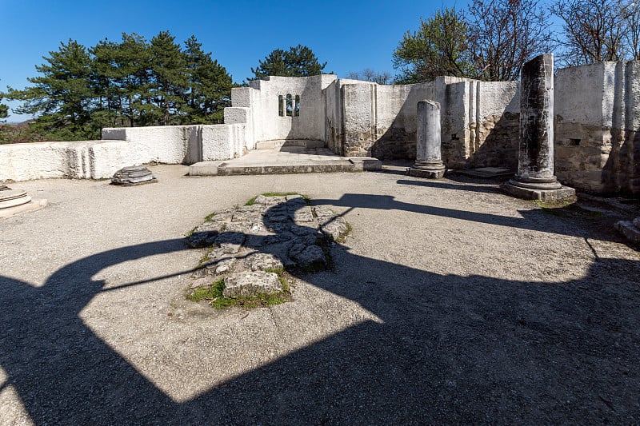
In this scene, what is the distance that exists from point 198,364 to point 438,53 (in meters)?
26.7

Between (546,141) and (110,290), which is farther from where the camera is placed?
(546,141)

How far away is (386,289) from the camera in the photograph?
331 cm

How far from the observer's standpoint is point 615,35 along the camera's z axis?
16.8 m

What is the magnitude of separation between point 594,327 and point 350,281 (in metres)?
1.96

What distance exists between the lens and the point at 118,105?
28.5 meters

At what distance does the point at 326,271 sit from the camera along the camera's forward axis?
375 cm

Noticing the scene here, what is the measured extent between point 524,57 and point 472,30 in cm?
313

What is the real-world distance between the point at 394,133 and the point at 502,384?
12.6m

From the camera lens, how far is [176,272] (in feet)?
12.3

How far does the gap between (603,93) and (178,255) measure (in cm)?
822

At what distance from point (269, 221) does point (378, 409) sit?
373cm

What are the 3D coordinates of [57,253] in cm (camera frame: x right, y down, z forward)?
(-322, 50, 430)

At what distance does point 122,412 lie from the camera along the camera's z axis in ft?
6.17

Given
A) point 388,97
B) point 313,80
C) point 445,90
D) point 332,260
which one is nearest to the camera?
point 332,260

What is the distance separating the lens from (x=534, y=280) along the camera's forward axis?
345cm

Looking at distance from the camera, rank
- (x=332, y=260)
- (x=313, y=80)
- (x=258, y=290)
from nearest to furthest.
(x=258, y=290)
(x=332, y=260)
(x=313, y=80)

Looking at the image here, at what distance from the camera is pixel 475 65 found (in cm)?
2020

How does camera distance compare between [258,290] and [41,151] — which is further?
[41,151]

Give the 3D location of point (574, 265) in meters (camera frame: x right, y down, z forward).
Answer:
(2.74, 0.57, 3.79)

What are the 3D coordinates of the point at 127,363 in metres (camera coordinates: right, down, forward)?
(-1.25, 0.98, 2.28)

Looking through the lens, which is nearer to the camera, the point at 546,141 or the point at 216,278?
the point at 216,278

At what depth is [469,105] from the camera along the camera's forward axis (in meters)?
10.7
